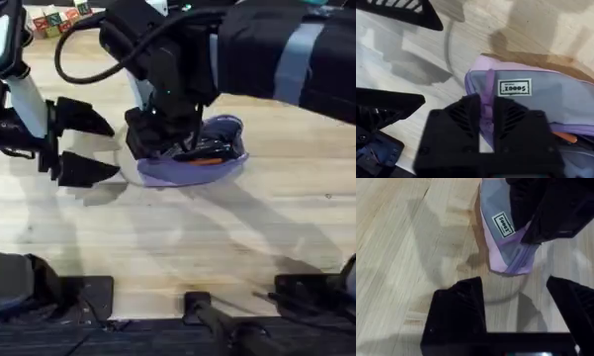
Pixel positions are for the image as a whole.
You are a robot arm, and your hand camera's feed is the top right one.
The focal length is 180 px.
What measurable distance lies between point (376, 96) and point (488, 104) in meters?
0.112

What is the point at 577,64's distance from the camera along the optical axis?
0.233m

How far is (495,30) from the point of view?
0.770ft

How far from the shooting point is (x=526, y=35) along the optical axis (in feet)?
0.754

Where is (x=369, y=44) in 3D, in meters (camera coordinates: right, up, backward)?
(-0.157, 0.067, -0.280)

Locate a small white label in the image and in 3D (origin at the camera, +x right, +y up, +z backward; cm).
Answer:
(514, 87), at (4.8, 0.2, -21.7)

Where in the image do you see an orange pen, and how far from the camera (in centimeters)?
(567, 137), 22.8 centimeters

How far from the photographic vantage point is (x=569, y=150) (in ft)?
0.763

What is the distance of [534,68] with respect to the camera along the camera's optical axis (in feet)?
0.716

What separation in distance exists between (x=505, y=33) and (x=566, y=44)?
0.080 meters

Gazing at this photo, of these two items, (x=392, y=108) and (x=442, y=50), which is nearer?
(x=392, y=108)

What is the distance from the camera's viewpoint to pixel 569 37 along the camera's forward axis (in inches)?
8.69

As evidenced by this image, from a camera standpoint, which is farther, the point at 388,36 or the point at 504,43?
the point at 388,36

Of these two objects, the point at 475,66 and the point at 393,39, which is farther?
the point at 393,39

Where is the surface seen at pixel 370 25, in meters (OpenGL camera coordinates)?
(-0.149, 0.091, -0.266)

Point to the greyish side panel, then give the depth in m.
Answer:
(562, 107), 0.205 m

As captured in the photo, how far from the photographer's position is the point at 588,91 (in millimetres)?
209

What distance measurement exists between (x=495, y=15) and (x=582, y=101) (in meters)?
0.149

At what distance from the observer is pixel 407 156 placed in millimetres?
376

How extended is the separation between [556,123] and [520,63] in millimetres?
93
